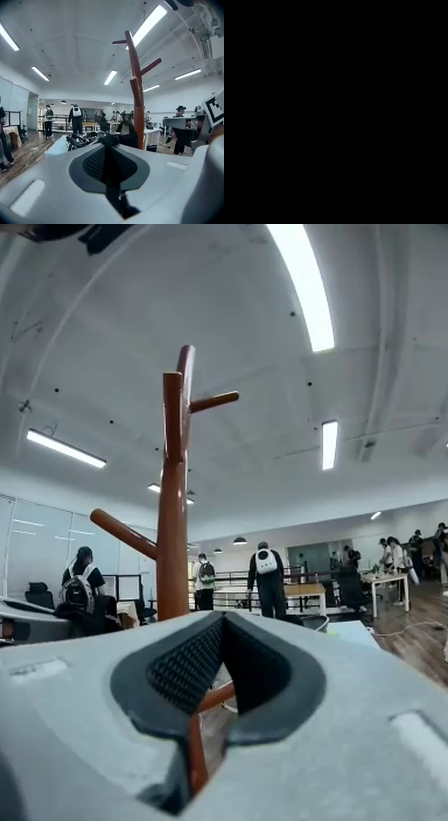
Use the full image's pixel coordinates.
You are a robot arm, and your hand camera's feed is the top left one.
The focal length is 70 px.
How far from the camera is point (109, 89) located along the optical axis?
4440 mm

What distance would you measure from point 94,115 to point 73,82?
2.728 m

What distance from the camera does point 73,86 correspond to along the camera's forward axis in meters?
3.558

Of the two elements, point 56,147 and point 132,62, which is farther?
point 56,147

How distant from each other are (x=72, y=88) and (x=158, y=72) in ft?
16.407

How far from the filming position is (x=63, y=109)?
4477 mm

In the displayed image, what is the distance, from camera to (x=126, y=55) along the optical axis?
216.3cm

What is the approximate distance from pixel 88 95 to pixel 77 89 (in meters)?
0.782

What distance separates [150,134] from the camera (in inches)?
148.63

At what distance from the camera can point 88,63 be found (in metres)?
2.627

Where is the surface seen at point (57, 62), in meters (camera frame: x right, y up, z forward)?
(-2.544, 2.350, 2.088)

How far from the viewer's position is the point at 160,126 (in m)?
4.151

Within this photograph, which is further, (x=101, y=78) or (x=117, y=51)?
(x=101, y=78)

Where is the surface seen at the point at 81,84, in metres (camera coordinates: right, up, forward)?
(-1.923, 1.727, 3.713)

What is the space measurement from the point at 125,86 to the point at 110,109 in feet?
7.030

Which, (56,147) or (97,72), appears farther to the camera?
(97,72)

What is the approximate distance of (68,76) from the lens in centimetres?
327.2
